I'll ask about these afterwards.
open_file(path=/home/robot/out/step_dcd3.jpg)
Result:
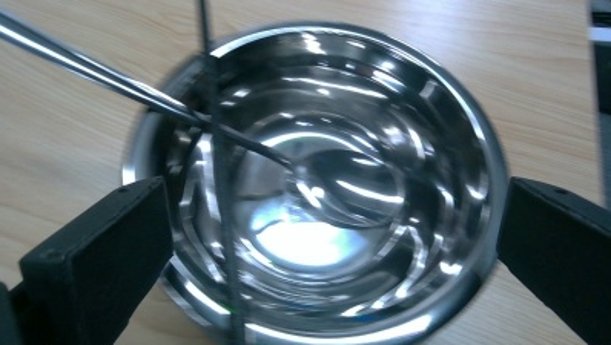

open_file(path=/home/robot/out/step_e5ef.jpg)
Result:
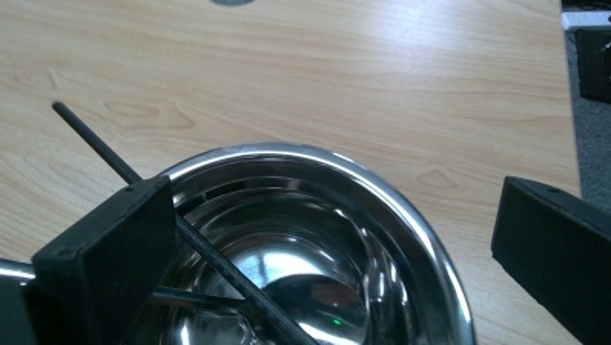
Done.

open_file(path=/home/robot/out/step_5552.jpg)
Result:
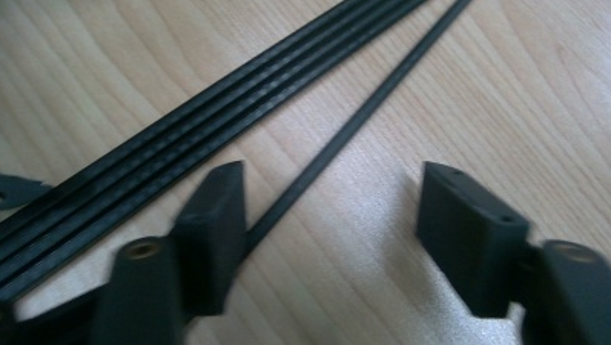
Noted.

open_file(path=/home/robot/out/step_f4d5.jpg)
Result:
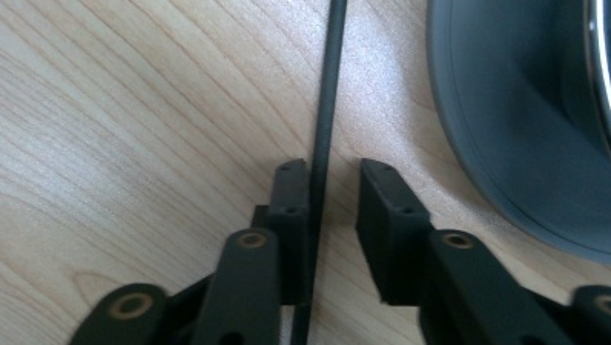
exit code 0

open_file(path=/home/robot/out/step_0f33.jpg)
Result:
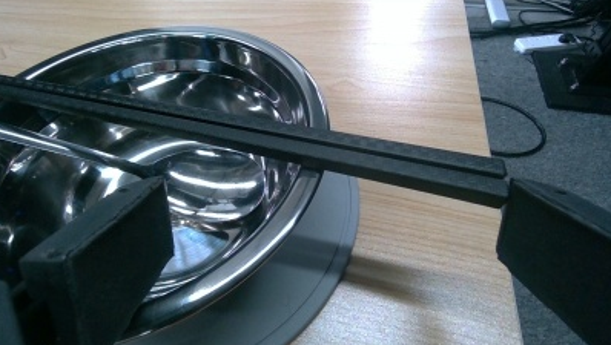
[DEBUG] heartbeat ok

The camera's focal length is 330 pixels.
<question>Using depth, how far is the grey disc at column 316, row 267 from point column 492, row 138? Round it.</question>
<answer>105 cm.</answer>
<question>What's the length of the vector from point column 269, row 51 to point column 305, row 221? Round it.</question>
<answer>7 cm.</answer>
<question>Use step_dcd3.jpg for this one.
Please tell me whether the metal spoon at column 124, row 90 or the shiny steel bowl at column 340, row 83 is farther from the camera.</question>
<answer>The shiny steel bowl.</answer>
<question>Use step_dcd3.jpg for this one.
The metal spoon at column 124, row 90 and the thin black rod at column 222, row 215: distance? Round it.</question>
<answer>6 cm.</answer>
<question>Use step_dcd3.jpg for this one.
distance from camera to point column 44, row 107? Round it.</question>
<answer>18 cm.</answer>
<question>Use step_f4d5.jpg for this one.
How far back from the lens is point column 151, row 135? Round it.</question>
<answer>11 cm.</answer>
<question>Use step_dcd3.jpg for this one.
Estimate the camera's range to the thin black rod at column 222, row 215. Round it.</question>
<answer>14 cm.</answer>
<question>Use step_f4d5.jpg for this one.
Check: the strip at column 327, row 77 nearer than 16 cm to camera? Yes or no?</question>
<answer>Yes.</answer>
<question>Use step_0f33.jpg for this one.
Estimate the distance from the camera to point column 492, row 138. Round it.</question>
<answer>101 cm.</answer>
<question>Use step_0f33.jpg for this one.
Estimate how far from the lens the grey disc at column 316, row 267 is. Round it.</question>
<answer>13 cm.</answer>
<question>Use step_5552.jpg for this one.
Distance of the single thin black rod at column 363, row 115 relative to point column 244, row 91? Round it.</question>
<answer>4 cm.</answer>
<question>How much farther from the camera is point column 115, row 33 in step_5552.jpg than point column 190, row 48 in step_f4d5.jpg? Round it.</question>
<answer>2 cm.</answer>
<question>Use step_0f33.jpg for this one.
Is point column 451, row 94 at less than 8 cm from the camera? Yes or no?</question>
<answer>No.</answer>
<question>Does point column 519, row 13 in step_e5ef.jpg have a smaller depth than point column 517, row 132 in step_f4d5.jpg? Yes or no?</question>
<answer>No.</answer>
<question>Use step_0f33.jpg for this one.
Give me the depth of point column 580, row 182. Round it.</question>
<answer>90 cm.</answer>
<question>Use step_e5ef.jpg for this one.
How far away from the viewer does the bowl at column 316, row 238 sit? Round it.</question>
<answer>15 cm.</answer>
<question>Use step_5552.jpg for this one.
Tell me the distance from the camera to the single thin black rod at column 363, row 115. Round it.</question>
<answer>12 cm.</answer>
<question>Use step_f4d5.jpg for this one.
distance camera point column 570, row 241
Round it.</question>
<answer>11 cm.</answer>
